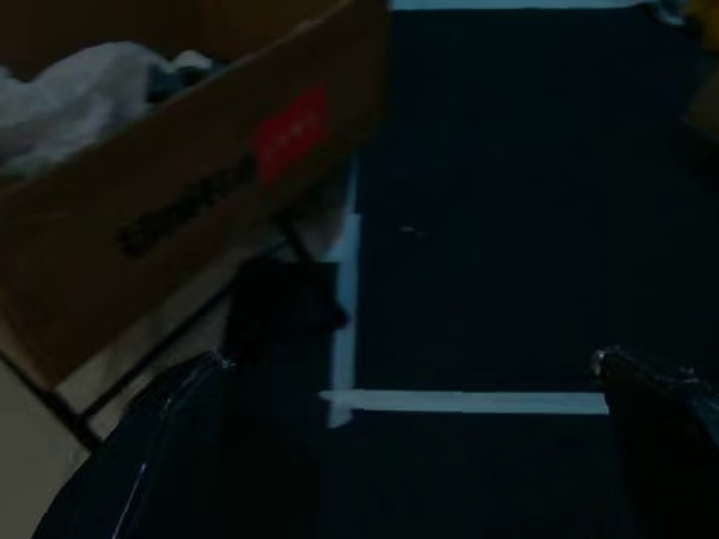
### is point (231,20) more distant from the lens than point (146,192)
(Y/N)
Y.

### Tell me: point (361,486) or point (114,228), which is nearer the camera?
point (114,228)

### Let me know whether point (375,128) is farther from the camera than 100 cm. (Y/N)
N.

### how far is point (231,20) from point (311,419) in real life
(Unit: cm)
54.5

### For this image, determine the depth of point (371,476). (Unit: cm)
84.3

### What's the camera depth reading for point (311,419) in cm?
90.6

### How distant is point (146,192) from point (114,228) in cm?
3.5

### I'd like to know the distance between point (361,486) and point (375,128). (Unit: cm)
46.5

